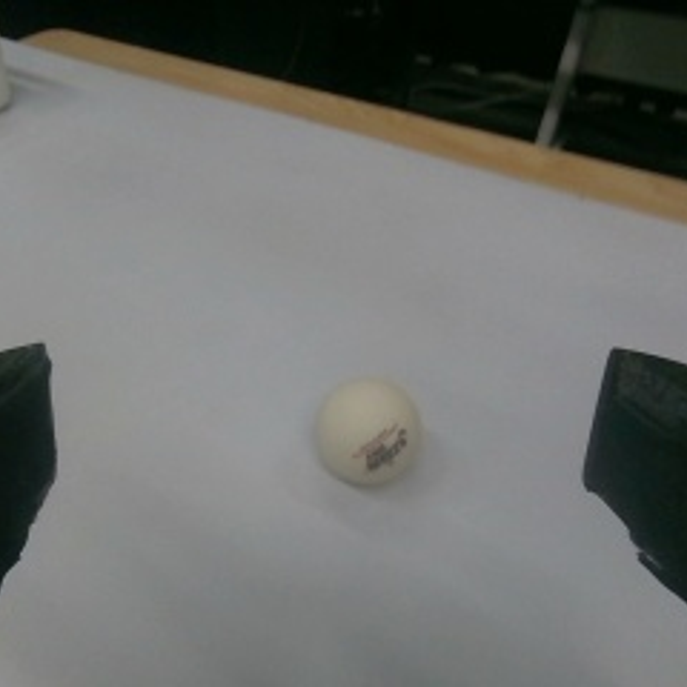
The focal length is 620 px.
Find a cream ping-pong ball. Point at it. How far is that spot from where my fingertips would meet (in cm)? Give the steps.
Where the fingertips would meet: pixel (305, 379), depth ≈ 11.2 cm
Cream ping-pong ball: pixel (370, 422), depth ≈ 22.2 cm
Ahead = object depth - fingertip depth = 22.2 - 11.2 = 11.0 cm
Right of the fingertips ≈ 3.2 cm
Down from the fingertips ≈ 2.2 cm
Straight-line distance = √(ahead² + right² + down²) = √(11.0² + 3.2² + 2.2²) = 11.7 cm
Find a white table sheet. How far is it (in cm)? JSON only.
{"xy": [239, 256], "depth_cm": 35.4}
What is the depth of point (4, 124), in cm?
48.2
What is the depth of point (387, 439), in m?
0.219
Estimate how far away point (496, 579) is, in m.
0.216
